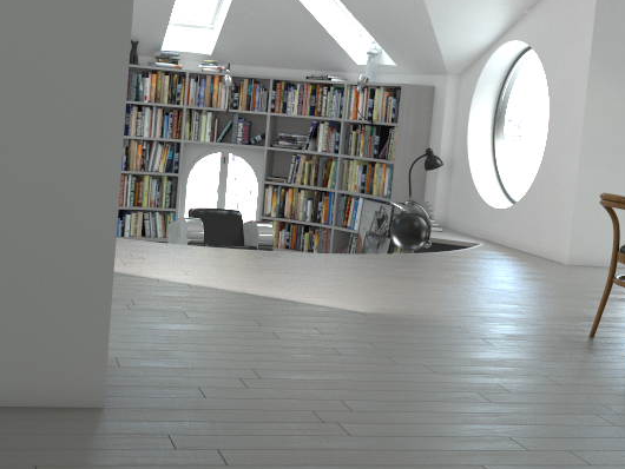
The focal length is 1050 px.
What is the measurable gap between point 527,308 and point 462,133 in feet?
14.0

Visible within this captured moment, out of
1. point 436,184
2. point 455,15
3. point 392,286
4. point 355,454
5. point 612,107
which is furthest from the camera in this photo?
point 436,184

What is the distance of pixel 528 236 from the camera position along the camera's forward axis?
8.76 m

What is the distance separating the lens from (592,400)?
4.06 metres

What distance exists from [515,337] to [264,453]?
2360 mm

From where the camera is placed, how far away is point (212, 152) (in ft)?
39.4

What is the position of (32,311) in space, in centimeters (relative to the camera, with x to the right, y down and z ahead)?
(-87, 24, 322)

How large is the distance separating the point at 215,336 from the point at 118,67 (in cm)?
164

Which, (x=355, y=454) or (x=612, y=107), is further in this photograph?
(x=612, y=107)

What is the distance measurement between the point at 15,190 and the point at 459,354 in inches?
88.2

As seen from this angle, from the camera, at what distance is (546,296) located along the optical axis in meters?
6.51

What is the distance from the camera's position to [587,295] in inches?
264

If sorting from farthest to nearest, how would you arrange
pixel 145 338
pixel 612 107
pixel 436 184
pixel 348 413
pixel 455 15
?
pixel 436 184 > pixel 455 15 > pixel 612 107 > pixel 145 338 > pixel 348 413

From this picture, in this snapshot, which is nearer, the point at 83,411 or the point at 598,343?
the point at 83,411

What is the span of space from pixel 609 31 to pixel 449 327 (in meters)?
3.77

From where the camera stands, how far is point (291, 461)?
9.86 ft

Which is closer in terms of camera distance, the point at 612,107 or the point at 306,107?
the point at 612,107

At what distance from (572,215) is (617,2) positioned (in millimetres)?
1636

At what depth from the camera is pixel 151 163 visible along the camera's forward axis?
37.4 ft

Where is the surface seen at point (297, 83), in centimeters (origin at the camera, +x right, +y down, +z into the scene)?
(-17, -170, 1167)

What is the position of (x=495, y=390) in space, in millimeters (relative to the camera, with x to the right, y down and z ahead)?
(694, 593, 4055)

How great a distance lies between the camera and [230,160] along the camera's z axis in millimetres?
36607

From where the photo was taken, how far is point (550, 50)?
8.56 m
